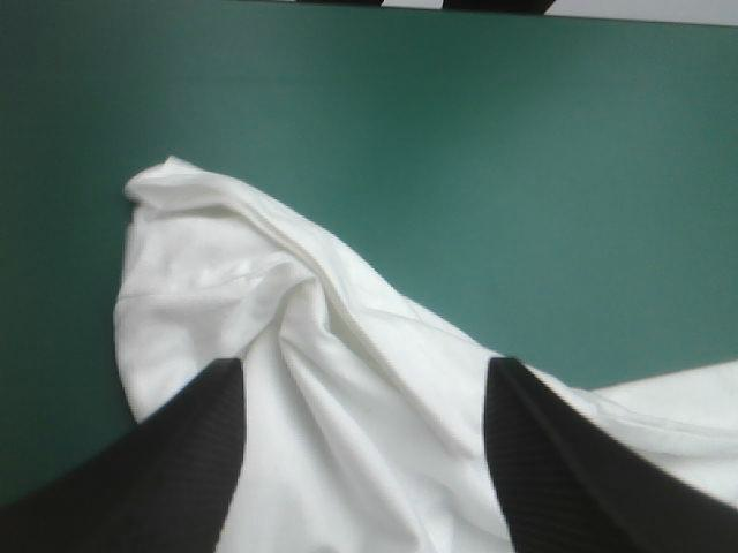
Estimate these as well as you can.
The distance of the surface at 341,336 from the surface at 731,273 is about 22.6 centimeters.
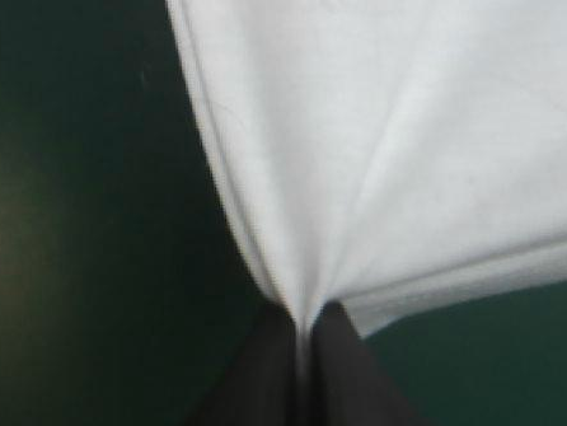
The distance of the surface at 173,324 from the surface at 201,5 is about 9.1 centimeters.
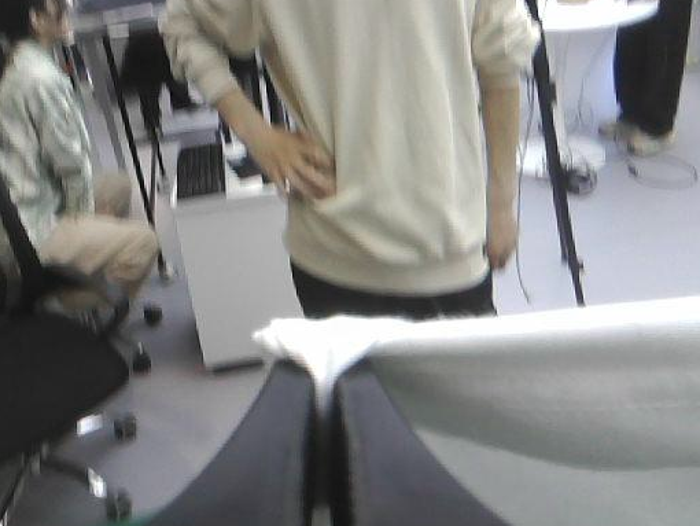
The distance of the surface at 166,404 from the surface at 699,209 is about 216.1 centimeters.
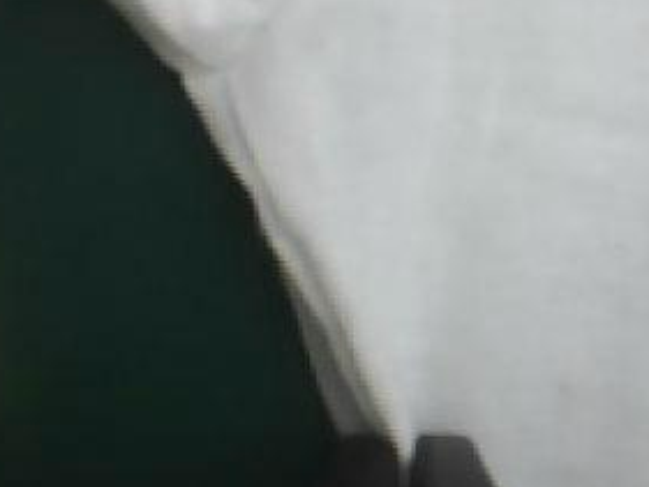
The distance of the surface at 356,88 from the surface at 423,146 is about 1.0 centimeters.
